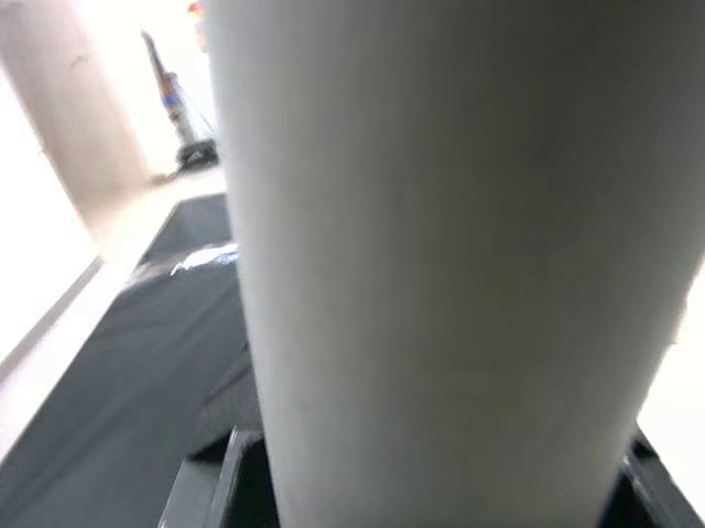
Prompt: Which of the point at column 527, row 149 or the point at column 295, row 432 is the shorter distance from the camera?
Response: point at column 527, row 149

Prompt: Find the depth of the point at column 497, row 116. Measure in cm. Round it.
Response: 4

Prompt: How far does the point at column 412, row 437 lie from the point of view of this shot? Measure in cm. Round it.
Response: 5

